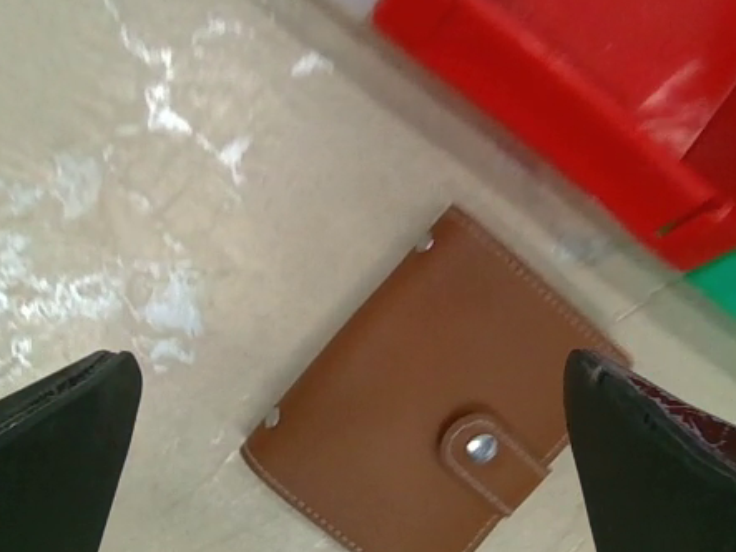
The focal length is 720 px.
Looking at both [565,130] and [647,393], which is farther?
[565,130]

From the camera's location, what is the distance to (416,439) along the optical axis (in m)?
0.226

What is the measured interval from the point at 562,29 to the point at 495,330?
99 millimetres

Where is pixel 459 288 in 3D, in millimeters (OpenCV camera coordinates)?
(29, 4, 223)

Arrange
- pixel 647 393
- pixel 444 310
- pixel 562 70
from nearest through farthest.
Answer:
pixel 647 393, pixel 562 70, pixel 444 310

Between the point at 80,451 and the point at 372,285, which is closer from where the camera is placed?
the point at 80,451

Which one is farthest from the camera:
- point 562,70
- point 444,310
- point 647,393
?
point 444,310

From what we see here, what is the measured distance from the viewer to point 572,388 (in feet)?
0.479

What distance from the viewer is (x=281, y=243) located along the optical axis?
9.13 inches

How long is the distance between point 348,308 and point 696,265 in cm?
10.8

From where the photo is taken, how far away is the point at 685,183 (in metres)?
0.193

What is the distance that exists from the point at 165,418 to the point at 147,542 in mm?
43

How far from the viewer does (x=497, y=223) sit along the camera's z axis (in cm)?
23.7

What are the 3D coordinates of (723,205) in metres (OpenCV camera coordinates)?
(0.098, -0.019, 0.193)

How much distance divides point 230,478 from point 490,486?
0.086 meters

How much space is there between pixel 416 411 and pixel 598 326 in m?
0.072

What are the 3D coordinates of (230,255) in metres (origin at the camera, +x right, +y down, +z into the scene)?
(-0.044, -0.007, 0.231)

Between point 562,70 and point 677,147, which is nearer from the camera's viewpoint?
point 562,70

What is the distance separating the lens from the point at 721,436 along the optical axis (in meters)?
0.095

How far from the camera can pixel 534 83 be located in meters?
0.189

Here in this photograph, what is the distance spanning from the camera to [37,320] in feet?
0.751

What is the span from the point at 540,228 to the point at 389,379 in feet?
0.236

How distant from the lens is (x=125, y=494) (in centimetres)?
23.8
